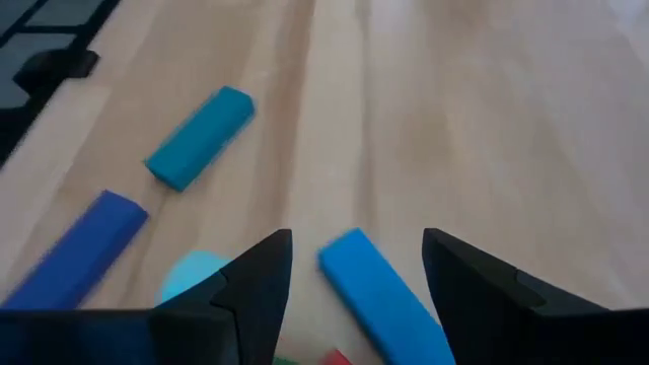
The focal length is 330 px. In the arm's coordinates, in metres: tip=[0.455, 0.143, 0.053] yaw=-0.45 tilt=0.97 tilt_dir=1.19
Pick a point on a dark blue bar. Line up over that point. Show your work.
Dark blue bar: at (86, 248)
Where the gripper would land: (359, 279)
Gap right in the image ≈ -0.129 m
Gap up in the image ≈ 0.017 m
Image right, in the arm's axes = (cos(yaw), sin(yaw)) = (cos(-0.45), sin(-0.45)) = (0.900, -0.435)
Image up, in the arm's axes = (-sin(yaw), cos(yaw)) = (0.435, 0.900)
Move = gap right · image right + gap up · image up = -0.129 · (0.900, -0.435) + 0.017 · (0.435, 0.900) = (-0.109, 0.071) m
Goal = tip + move = (0.455, 0.143) + (-0.109, 0.071) = (0.346, 0.214) m
Length of the move = √((-0.109)² + 0.071²) = 0.130 m
Lined up already (within 0.02 m)? 0.130 ≥ 0.02, so no
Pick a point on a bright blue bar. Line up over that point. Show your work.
Bright blue bar: at (380, 294)
Where the gripper would land: (359, 279)
Gap right in the image ≈ 0.008 m
Gap up in the image ≈ -0.006 m
Image right, in the arm's axes = (cos(yaw), sin(yaw)) = (cos(-0.45), sin(-0.45)) = (0.900, -0.435)
Image up, in the arm's axes = (-sin(yaw), cos(yaw)) = (0.435, 0.900)
Move = gap right · image right + gap up · image up = 0.008 · (0.900, -0.435) + (-0.006) · (0.435, 0.900) = (0.005, -0.009) m
Goal = tip + move = (0.455, 0.143) + (0.005, -0.009) = (0.460, 0.134) m
Length of the move = √(0.005² + (-0.009)²) = 0.010 m
Lined up already (within 0.02 m)? 0.010 < 0.02, so yes
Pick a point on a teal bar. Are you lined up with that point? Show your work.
Teal bar: at (198, 137)
Where the gripper would land: (359, 279)
Gap right in the image ≈ -0.088 m
Gap up in the image ≈ 0.084 m
Image right, in the arm's axes = (cos(yaw), sin(yaw)) = (cos(-0.45), sin(-0.45)) = (0.900, -0.435)
Image up, in the arm's axes = (-sin(yaw), cos(yaw)) = (0.435, 0.900)
Move = gap right · image right + gap up · image up = -0.088 · (0.900, -0.435) + 0.084 · (0.435, 0.900) = (-0.043, 0.114) m
Goal = tip + move = (0.455, 0.143) + (-0.043, 0.114) = (0.412, 0.257) m
Length of the move = √((-0.043)² + 0.114²) = 0.122 m
Lined up (within 0.02 m)? 0.122 ≥ 0.02, so no
